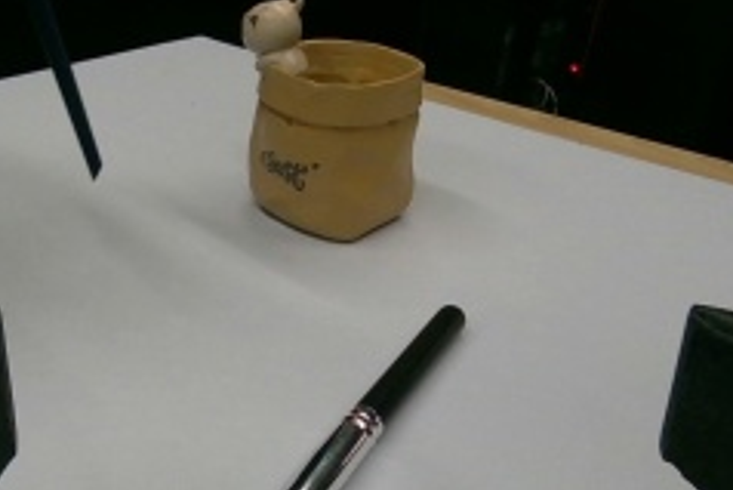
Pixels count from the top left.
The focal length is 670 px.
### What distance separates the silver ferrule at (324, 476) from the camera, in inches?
7.5 in, roughly.

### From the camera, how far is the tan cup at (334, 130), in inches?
It's 11.6 in away.

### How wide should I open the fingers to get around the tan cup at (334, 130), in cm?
The tan cup at (334, 130): about 7.5 cm.

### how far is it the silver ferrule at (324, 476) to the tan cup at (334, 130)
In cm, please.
About 16.3 cm apart.

